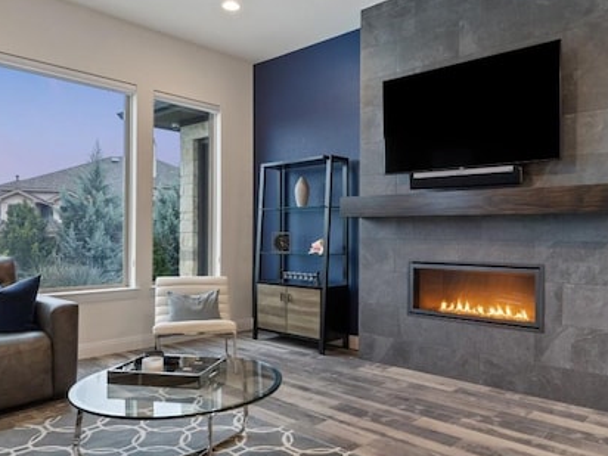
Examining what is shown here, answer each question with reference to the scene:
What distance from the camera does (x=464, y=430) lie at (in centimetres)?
283

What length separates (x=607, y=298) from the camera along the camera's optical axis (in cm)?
317

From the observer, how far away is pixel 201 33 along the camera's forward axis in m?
5.08

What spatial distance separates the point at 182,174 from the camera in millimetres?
5450

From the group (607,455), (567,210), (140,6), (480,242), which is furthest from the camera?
(140,6)

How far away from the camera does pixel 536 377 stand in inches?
136

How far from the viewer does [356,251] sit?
489cm

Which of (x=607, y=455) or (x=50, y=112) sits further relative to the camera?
(x=50, y=112)

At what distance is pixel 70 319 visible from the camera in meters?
3.40

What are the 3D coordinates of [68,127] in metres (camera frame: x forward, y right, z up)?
(4.61, -2.07, 0.88)

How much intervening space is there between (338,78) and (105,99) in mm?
2203

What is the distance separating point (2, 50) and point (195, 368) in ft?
10.2

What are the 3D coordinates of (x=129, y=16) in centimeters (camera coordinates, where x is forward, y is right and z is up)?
(472, -156, 188)

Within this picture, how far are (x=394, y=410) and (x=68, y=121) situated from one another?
3.66 metres

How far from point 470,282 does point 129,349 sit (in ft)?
10.1

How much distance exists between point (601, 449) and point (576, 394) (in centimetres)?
73

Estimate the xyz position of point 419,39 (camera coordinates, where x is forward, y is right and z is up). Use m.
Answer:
(4.16, 0.93, 1.50)

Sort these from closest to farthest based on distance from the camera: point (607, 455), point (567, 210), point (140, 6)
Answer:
point (607, 455) < point (567, 210) < point (140, 6)

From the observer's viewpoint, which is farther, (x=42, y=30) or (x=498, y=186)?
(x=42, y=30)

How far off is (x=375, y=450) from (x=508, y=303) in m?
1.81

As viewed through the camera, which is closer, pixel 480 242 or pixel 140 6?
pixel 480 242

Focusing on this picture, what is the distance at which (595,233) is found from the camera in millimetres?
3245

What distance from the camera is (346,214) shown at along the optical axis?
446 cm
